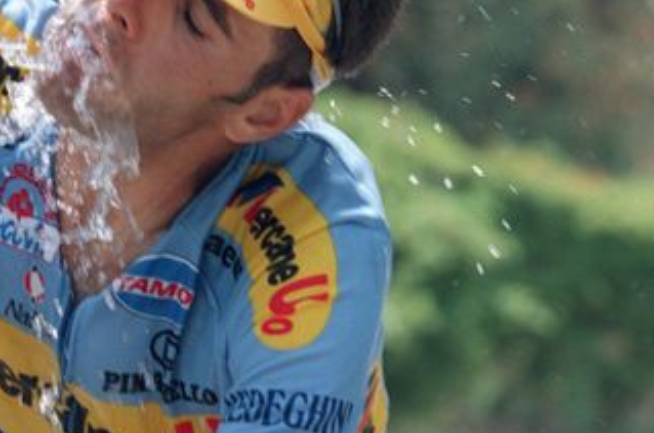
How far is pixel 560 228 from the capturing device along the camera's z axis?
30532mm

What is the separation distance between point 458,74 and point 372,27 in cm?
3025

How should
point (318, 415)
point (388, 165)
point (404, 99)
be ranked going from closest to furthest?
point (318, 415) → point (388, 165) → point (404, 99)

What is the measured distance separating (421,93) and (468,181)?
791 centimetres

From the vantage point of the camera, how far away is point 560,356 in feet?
98.9

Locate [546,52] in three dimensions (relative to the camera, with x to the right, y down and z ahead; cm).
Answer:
(180, -135, 3905)

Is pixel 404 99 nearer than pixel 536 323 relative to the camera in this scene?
No

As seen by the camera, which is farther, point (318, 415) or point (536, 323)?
point (536, 323)

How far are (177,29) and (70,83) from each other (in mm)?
168

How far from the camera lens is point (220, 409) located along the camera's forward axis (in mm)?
6667

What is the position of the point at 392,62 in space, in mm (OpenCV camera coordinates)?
(508, -1191, 36803)

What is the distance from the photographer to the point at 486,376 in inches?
1078

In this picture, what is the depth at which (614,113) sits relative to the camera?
39.5 meters

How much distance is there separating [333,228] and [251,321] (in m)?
0.19

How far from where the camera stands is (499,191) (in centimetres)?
2974

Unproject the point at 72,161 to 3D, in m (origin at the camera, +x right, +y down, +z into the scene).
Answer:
(-0.37, -0.08, 6.90)

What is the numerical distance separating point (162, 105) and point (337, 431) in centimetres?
75

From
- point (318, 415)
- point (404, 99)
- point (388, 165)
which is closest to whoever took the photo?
point (318, 415)

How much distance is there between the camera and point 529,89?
39490 mm

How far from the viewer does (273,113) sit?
269 inches

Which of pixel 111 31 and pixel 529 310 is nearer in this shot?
pixel 111 31

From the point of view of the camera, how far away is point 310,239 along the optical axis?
21.2 ft

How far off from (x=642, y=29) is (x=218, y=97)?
33.0m
